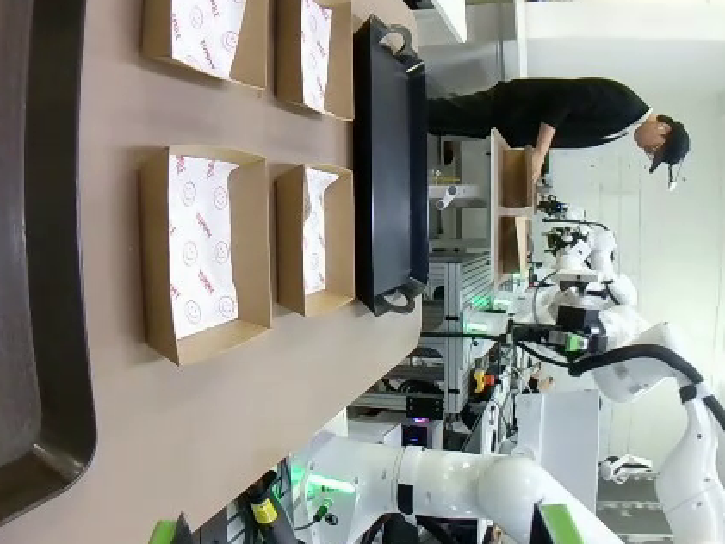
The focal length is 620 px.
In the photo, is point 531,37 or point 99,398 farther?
point 531,37

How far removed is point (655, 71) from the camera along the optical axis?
13.088 ft

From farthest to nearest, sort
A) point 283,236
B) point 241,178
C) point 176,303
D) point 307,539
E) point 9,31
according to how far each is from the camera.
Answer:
1. point 307,539
2. point 283,236
3. point 241,178
4. point 176,303
5. point 9,31

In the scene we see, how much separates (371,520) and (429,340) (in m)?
1.601

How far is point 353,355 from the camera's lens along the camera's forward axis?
0.800m

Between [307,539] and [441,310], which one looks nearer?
[307,539]

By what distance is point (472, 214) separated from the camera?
2.752 m

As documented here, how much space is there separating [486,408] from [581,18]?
9.149 ft

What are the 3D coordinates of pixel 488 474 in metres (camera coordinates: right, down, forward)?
(0.195, 0.312, 0.919)

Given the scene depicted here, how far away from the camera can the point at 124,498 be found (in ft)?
1.225

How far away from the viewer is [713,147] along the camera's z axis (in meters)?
4.113

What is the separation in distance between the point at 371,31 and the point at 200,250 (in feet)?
1.430

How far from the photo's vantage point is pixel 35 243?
30.3 centimetres

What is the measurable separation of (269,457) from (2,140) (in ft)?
1.304

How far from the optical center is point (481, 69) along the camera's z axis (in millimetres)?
4053

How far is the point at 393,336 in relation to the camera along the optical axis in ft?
3.172

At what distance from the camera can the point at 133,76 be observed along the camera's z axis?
0.391m

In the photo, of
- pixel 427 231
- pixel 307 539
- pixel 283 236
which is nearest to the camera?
pixel 283 236

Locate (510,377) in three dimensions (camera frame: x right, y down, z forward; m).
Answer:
(0.715, 0.507, 2.924)

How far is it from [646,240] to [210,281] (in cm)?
450.8

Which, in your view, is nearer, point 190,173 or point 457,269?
point 190,173

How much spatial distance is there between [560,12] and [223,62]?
4.039 m

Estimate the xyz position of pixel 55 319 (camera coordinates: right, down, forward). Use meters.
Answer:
(-0.165, 0.023, 0.308)
